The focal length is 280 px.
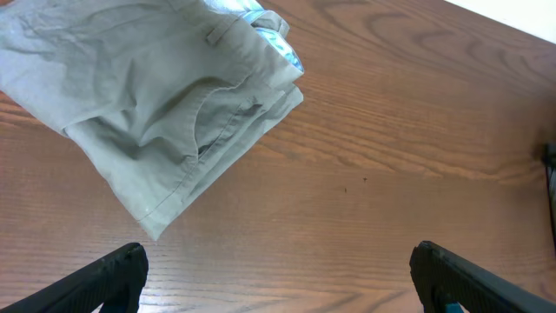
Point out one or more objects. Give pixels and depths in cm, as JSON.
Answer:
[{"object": "olive-khaki shorts", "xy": [164, 113], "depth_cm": 29.5}]

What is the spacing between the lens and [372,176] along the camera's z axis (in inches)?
16.94

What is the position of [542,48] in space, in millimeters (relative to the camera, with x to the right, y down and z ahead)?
(598, -249, 639)

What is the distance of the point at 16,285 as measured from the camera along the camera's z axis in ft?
0.893

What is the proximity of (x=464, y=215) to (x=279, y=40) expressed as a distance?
42.5 cm

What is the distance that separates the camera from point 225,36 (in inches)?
12.59

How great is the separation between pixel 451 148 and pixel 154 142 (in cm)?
47.8

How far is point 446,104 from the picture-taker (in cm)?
50.8

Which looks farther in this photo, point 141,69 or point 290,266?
point 290,266

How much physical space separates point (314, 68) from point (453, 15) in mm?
348

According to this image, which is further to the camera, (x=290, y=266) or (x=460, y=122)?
(x=460, y=122)

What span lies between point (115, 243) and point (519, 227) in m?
0.668

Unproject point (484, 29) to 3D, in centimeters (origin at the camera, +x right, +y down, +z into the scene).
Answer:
(42.1, -26.5, 57.7)

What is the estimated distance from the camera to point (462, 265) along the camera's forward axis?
0.074 m

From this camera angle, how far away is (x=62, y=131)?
25.3 centimetres

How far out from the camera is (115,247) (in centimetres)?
30.4

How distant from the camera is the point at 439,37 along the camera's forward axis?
527mm

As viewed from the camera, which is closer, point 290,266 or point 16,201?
point 16,201
